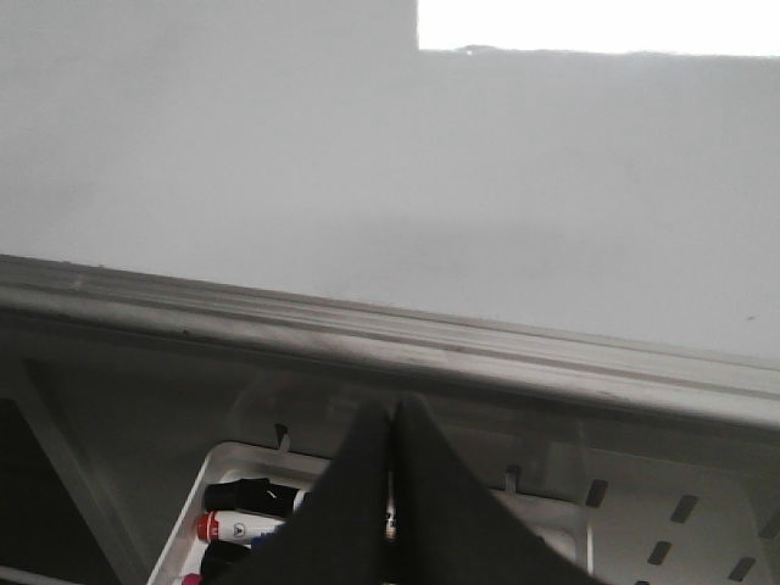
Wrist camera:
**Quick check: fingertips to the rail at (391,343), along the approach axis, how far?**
~2.8 inches.

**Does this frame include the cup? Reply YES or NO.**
NO.

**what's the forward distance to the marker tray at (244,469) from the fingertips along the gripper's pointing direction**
~6.7 inches.

